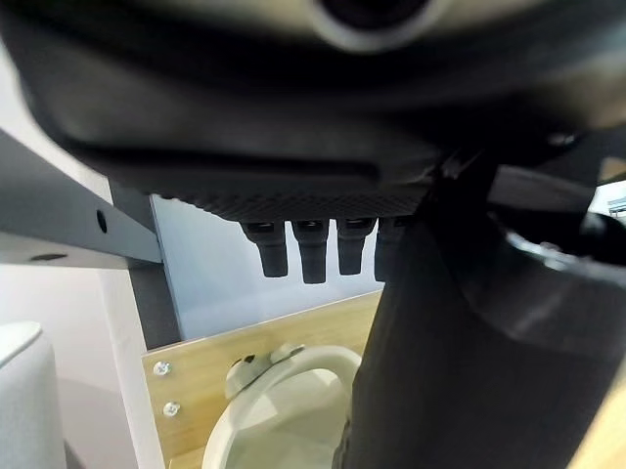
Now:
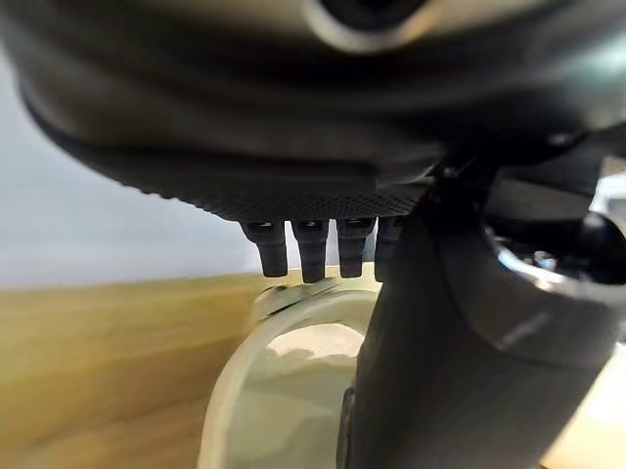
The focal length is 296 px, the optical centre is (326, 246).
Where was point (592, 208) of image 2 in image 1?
on the gripper
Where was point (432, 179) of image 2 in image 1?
on the gripper
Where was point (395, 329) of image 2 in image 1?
on the gripper
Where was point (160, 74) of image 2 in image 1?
on the gripper
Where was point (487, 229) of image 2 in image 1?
on the gripper
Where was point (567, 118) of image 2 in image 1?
on the gripper
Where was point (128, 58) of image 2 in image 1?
on the gripper
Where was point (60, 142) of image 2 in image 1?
on the gripper
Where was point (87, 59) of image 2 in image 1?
on the gripper
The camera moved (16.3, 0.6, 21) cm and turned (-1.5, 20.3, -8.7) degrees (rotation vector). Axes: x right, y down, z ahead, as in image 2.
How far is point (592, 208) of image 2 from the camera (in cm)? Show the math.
Match in image 1: it moves with the camera, so can't triangulate
Depth by eye ≈ 5.0 cm
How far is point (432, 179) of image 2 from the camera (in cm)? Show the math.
Match in image 1: it moves with the camera, so can't triangulate
Depth by eye ≈ 6.2 cm
